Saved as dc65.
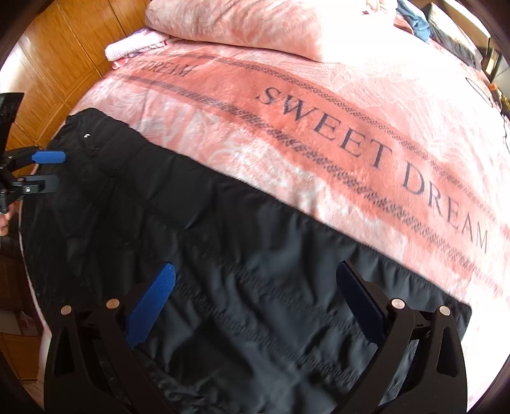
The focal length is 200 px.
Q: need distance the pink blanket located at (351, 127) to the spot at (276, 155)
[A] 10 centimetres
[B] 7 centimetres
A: [A] 10 centimetres
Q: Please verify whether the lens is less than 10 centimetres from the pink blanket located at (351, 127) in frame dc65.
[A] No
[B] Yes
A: [A] No
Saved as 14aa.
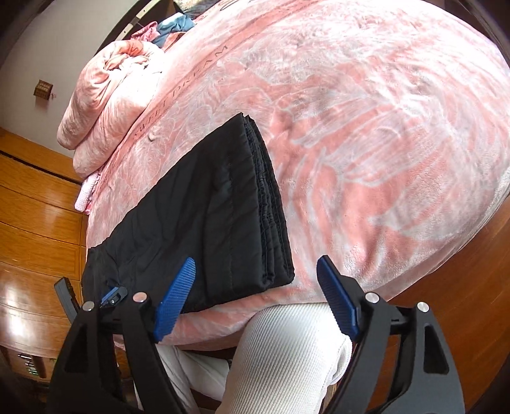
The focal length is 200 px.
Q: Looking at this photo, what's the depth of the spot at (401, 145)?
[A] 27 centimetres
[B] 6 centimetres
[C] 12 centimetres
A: [C] 12 centimetres
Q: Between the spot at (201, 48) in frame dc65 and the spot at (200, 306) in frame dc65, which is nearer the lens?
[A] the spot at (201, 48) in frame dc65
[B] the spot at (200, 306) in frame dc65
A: [B] the spot at (200, 306) in frame dc65
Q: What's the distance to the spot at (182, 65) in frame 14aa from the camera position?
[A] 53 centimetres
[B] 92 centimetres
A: [A] 53 centimetres
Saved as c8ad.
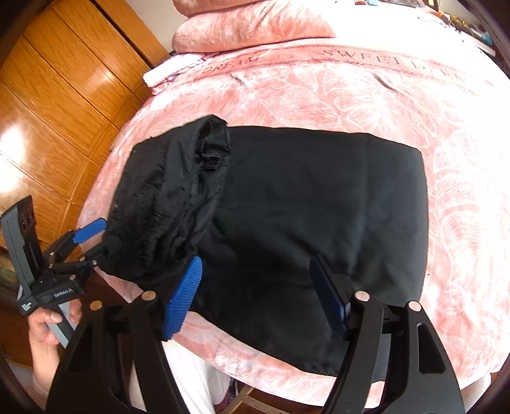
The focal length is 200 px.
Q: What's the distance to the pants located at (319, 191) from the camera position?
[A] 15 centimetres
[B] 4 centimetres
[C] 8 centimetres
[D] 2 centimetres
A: [A] 15 centimetres
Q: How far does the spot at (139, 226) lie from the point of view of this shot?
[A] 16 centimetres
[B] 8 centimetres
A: [A] 16 centimetres
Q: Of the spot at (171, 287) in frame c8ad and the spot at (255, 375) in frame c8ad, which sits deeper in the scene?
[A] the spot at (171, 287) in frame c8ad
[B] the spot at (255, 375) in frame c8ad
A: [B] the spot at (255, 375) in frame c8ad
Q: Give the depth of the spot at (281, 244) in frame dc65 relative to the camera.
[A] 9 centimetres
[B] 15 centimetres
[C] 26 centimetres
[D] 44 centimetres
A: [B] 15 centimetres
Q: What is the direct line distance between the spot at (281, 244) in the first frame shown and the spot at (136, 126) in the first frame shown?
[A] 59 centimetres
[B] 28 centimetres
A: [B] 28 centimetres
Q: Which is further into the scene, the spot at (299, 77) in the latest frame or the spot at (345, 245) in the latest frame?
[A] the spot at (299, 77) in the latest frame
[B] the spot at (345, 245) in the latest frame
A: [A] the spot at (299, 77) in the latest frame
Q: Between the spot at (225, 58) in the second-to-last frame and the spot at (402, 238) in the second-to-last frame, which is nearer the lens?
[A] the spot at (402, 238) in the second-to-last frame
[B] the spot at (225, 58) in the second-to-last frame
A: [A] the spot at (402, 238) in the second-to-last frame
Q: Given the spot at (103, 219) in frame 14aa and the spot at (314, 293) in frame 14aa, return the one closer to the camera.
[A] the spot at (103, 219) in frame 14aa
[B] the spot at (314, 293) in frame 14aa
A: [B] the spot at (314, 293) in frame 14aa
